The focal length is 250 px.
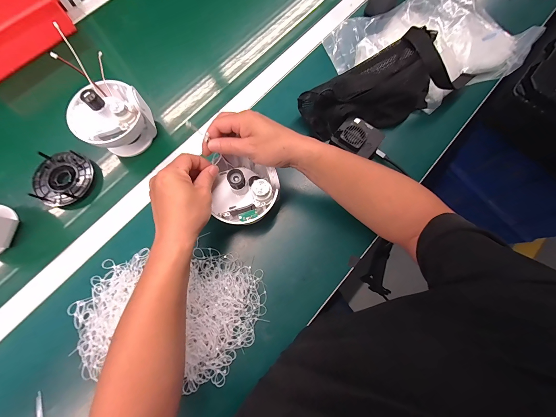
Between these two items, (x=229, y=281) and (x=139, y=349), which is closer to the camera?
(x=139, y=349)

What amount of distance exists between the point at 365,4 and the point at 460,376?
68.6 cm

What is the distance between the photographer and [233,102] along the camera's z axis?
0.54 m

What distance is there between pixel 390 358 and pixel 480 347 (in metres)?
0.07

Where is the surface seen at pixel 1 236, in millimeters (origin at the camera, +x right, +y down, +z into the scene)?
(-447, 45, 403)

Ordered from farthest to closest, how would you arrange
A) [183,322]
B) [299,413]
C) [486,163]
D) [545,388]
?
[486,163] > [183,322] > [299,413] > [545,388]

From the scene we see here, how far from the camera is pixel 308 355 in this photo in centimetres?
32.3

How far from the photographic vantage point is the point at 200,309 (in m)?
0.38

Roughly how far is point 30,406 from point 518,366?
590 mm

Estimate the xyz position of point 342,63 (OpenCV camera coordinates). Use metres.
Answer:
(0.134, -0.300, 0.516)

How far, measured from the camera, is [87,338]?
1.237 feet

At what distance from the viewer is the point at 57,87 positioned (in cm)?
58.3

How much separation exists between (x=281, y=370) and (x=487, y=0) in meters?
0.87

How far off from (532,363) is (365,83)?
427 millimetres

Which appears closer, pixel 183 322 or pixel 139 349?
pixel 139 349

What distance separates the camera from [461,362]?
0.20 m

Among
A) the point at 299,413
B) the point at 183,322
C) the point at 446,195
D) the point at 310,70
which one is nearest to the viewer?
the point at 299,413

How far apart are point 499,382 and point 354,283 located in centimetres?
42.5

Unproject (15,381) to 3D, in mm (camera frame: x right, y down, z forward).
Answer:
(-385, 254, 366)

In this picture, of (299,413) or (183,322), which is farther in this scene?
(183,322)

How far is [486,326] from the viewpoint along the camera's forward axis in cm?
21.5

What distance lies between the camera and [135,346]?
257 millimetres

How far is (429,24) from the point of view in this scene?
0.51m
